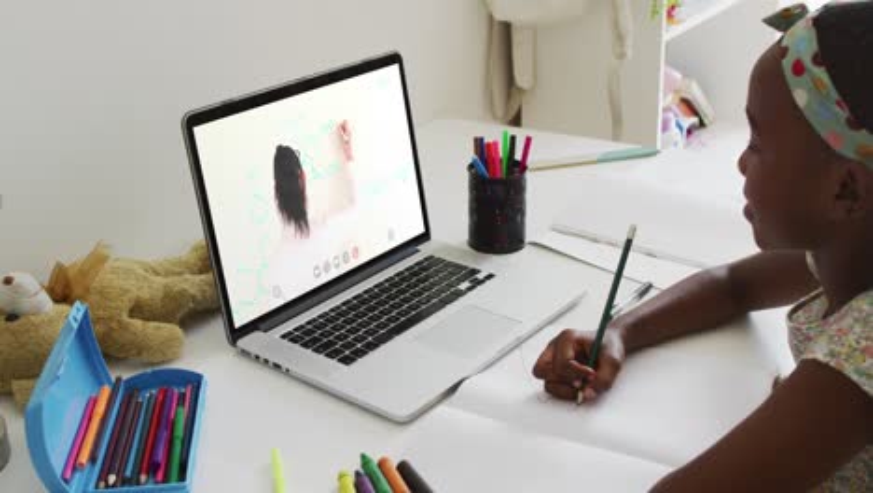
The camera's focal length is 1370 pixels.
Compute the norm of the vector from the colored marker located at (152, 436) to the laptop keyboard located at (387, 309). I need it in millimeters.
305
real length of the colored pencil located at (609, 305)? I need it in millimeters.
178
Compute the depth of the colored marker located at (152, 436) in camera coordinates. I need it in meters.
1.223
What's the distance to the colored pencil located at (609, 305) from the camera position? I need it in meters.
1.309
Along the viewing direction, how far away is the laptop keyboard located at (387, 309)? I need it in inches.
56.2
